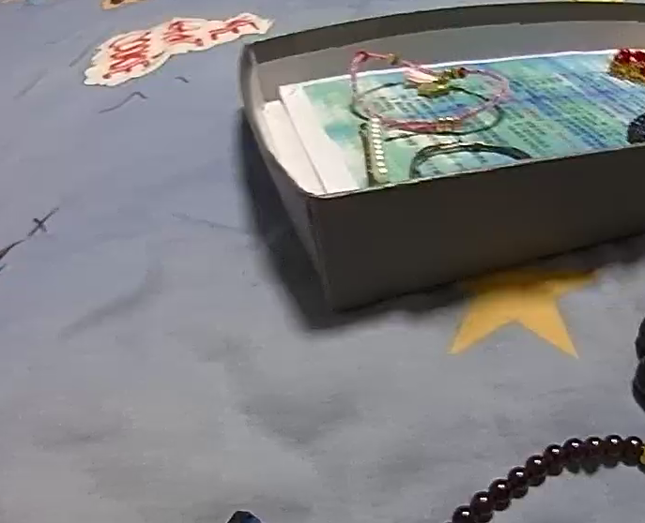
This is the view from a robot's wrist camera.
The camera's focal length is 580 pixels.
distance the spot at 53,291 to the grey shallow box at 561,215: 16 centimetres.
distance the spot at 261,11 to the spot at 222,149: 28 centimetres.
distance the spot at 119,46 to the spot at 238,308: 38 centimetres.
